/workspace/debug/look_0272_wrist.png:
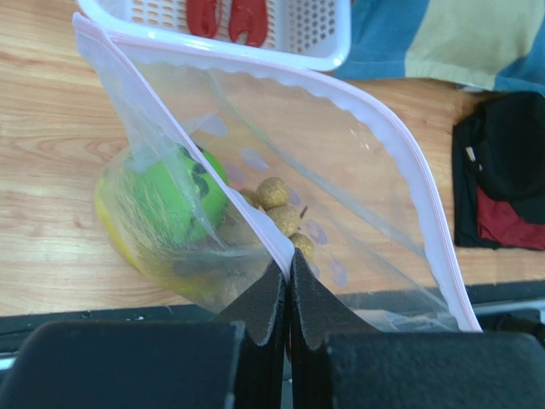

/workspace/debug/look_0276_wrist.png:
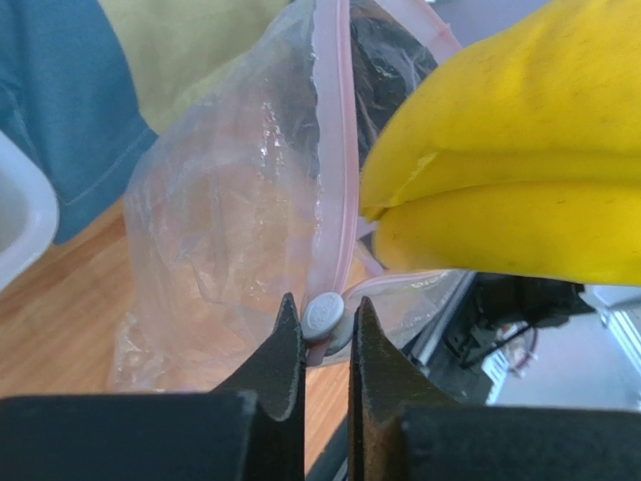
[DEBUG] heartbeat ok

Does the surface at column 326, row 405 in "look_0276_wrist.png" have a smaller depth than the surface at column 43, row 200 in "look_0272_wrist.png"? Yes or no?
yes
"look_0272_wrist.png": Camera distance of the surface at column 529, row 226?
0.631 m
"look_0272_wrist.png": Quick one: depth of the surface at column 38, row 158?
0.377 m
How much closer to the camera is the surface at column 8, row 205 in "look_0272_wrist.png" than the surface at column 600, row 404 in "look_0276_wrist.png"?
0.381 m
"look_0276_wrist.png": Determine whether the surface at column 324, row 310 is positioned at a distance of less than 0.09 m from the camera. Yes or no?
no
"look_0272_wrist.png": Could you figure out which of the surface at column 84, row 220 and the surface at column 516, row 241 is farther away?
the surface at column 516, row 241
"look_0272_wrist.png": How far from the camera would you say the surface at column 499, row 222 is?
0.595 m
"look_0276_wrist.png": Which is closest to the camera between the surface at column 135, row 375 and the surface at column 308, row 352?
the surface at column 308, row 352
